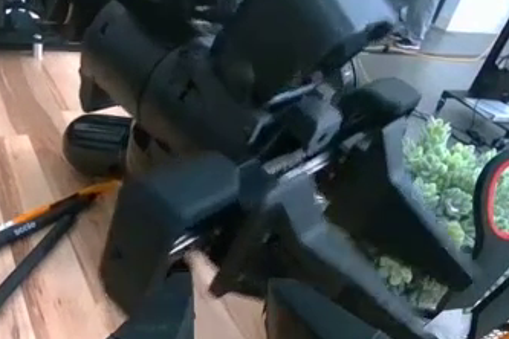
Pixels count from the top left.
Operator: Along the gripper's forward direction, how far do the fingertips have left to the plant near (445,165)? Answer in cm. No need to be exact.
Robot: 20
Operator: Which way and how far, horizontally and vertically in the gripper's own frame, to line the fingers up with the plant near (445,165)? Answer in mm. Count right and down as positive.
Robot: 147, 28
